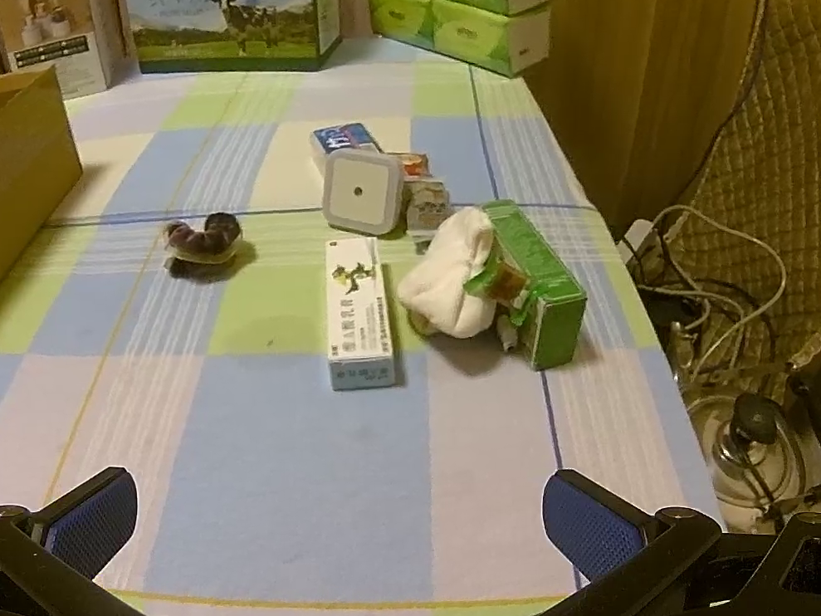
**Placing a thin print of this photo face up on a lightbox and looking down, which side would the green carton near (x=556, y=300) appear on: left or right?**
right

**If a marble started at the green carton near (x=556, y=300) and rolled straight toward the left edge of the photo, would it cross the photo's centre line?**
yes

